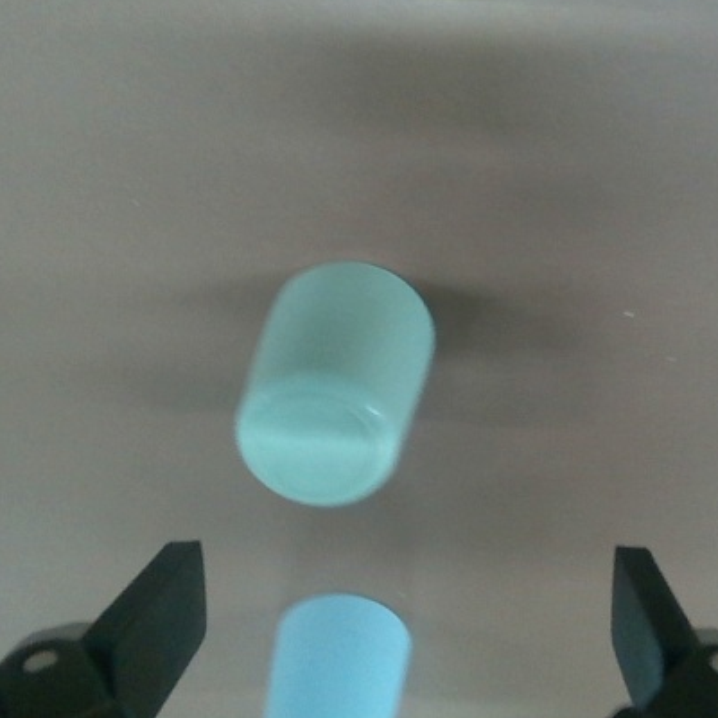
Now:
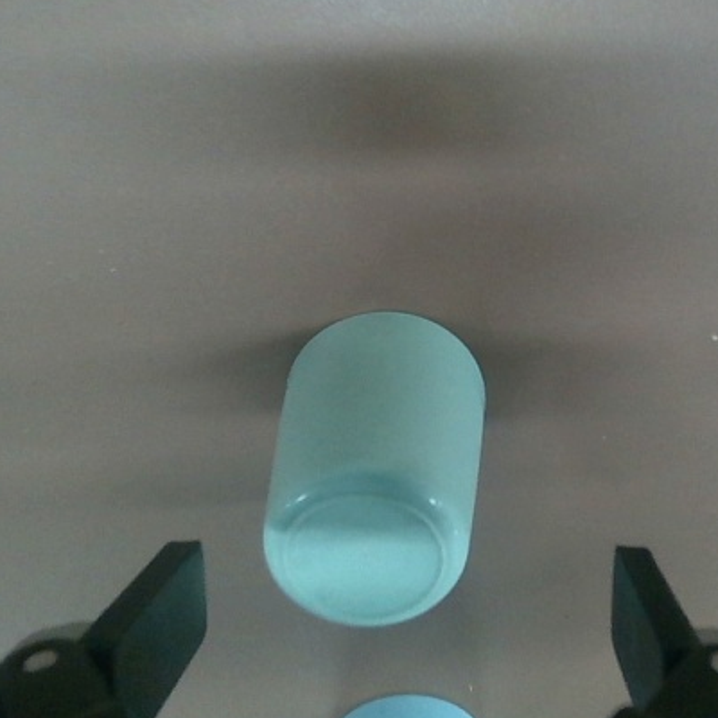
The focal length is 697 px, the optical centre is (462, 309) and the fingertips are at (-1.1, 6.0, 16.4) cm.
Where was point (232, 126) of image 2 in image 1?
[245, 95]
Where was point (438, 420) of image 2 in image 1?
[389, 353]
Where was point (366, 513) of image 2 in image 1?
[319, 414]
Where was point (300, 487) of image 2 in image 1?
[270, 389]
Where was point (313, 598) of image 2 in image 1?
[270, 475]
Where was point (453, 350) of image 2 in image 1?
[412, 302]
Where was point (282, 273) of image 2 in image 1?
[276, 220]
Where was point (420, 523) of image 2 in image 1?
[361, 425]
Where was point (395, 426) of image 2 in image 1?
[353, 352]
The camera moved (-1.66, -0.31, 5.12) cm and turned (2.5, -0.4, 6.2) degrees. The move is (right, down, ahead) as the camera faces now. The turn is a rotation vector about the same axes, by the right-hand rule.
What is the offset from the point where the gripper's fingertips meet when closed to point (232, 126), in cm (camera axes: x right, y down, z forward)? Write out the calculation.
Match in image 1: (245, 95)
Lens distortion: small
With the camera's turn undone = (245, 95) rotated by (-2.5, 0.4, -6.2) degrees = (233, 152)
Disparity in y = 152 - 126 = 26 px
Pixels from centre = 152 - 309 = -157 px
Depth = (focal length * move down - pixels from centre * move ahead) / disparity = (697 * (-0.31) - (-157) * 5.12) / 26 = (-216.07 - (-803.84)) / 26 = 587.77 / 26 = 22.6 cm
Right of the camera = (x - centre x) * depth / focal length = (232 - 462) * 22.6 / 697 = -7.5 cm
Down from the camera = (y - centre y) * depth / focal length = (126 - 309) * 22.6 / 697 = -5.9 cm
Offset = (right, down, depth) - fingertips = (-7.5, -5.9, 22.6) - (-1.1, 6.0, 16.4) = (-6.4, -11.9, 6.2) cm
Between the fingers? no
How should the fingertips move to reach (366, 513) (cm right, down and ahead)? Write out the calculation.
Match in image 1: (319, 414)
Lens distortion: small
With the camera's turn undone = (319, 414) rotated by (-2.5, 0.4, -6.2) degrees = (337, 460)
Disparity in y = 460 - 513 = -53 px
Pixels from centre = 460 - 309 = 151 px
Depth = (focal length * move down - pixels from centre * move ahead) / disparity = (697 * (-0.31) - 151 * 5.12) / (-53) = (-216.07 - 773.12) / (-53) = -989.19 / (-53) = 18.7 cm
Right of the camera = (x - centre x) * depth / focal length = (366 - 462) * 18.7 / 697 = -2.6 cm
Down from the camera = (y - centre y) * depth / focal length = (513 - 309) * 18.7 / 697 = 5.5 cm
Offset = (right, down, depth) - fingertips = (-2.6, 5.5, 18.7) - (-1.1, 6.0, 16.4) = (-1.5, -0.5, 2.3) cm
Between the fingers? no
